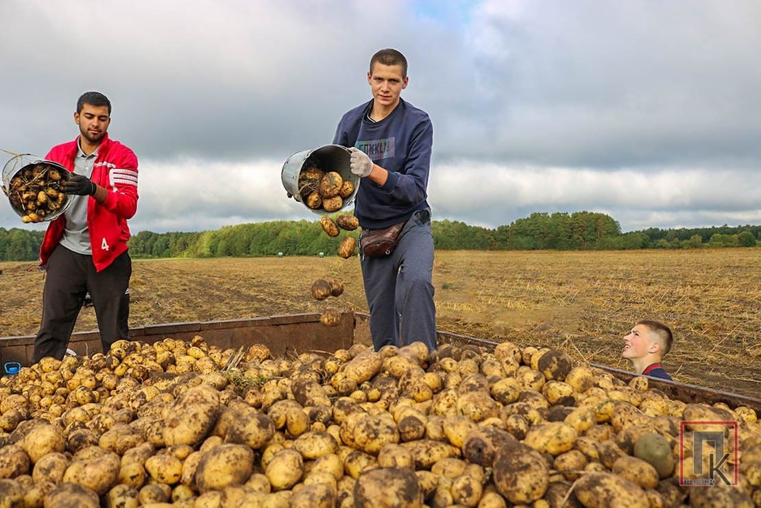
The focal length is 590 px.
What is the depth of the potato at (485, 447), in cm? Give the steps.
Opposite edges: (469, 461), (501, 429)
Physical size ≈ 16.5 cm
Apparent size = √((501 - 469)² + (461 - 429)²) = 45 px
Depth = focal length · physical size / apparent size = 590 · 16.5 / 45 = 216.3 cm
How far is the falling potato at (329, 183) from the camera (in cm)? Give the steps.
Opposite edges: (331, 171), (331, 197)
Physical size ≈ 16.8 cm
Apparent size = 197 - 171 = 26 px
Depth = focal length · physical size / apparent size = 590 · 16.8 / 26 = 381.2 cm
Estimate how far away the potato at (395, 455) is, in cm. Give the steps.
Opposite edges: (377, 457), (413, 459)
Physical size ≈ 12.6 cm
Apparent size = √((413 - 377)² + (459 - 457)²) = 36 px
Depth = focal length · physical size / apparent size = 590 · 12.6 / 36 = 206.5 cm
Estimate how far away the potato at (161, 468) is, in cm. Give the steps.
Opposite edges: (144, 466), (182, 466)
Physical size ≈ 13.8 cm
Apparent size = 182 - 144 = 38 px
Depth = focal length · physical size / apparent size = 590 · 13.8 / 38 = 214.3 cm
